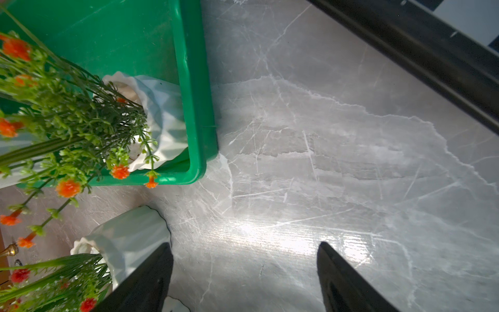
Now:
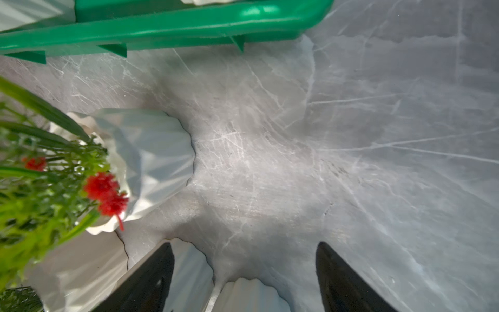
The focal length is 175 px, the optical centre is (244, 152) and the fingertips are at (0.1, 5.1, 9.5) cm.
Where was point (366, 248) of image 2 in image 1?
[293, 299]
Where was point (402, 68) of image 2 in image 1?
[282, 172]
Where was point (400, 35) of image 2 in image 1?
[275, 152]
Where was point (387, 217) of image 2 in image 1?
[301, 275]
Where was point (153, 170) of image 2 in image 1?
[134, 262]
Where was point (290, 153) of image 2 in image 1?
[229, 231]
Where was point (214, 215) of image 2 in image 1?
[190, 278]
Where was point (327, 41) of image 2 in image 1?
[234, 157]
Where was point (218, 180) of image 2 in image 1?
[188, 251]
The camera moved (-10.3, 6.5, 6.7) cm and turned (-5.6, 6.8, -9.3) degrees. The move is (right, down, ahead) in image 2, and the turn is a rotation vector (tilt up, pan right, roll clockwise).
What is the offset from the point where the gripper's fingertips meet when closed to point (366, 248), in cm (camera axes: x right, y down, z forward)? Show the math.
Same point in image 1: (293, 299)
Lens distortion: small
Corrected for the turn = (293, 299) rotated by (5.6, -6.8, 9.3) degrees = (248, 274)
Parallax in x = 248 - 366 = -118 px
Pixels from centre = 248 - 244 = 4 px
Depth = (focal length * move right - pixels from centre * move ahead) / parallax = (175 * (-10.3) - 4 * 6.7) / (-118) = (-1802.5 - 26.8) / (-118) = -1829.3 / (-118) = 15.5 cm
Right of the camera ~ 10.9 cm
Down from the camera ~ 8.0 cm
From the fingertips = (right, down, depth) - fingertips = (10.9, 8.0, 15.5) - (0.1, 5.1, 9.5) = (10.8, 2.9, 6.0) cm
Between the fingers? no
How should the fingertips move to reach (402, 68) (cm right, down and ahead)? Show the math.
Same point in image 1: (282, 172)
Lens distortion: small
Corrected for the turn = (282, 172) rotated by (5.6, -6.8, 9.3) degrees = (258, 159)
Parallax in x = 258 - 402 = -144 px
Pixels from centre = 258 - 244 = 14 px
Depth = (focal length * move right - pixels from centre * move ahead) / parallax = (175 * (-10.3) - 14 * 6.7) / (-144) = (-1802.5 - 93.8) / (-144) = -1896.3 / (-144) = 13.2 cm
Right of the camera ~ 12.0 cm
Down from the camera ~ -5.8 cm
From the fingertips = (right, down, depth) - fingertips = (12.0, -5.8, 13.2) - (0.1, 5.1, 9.5) = (11.9, -10.9, 3.7) cm
Between the fingers? no
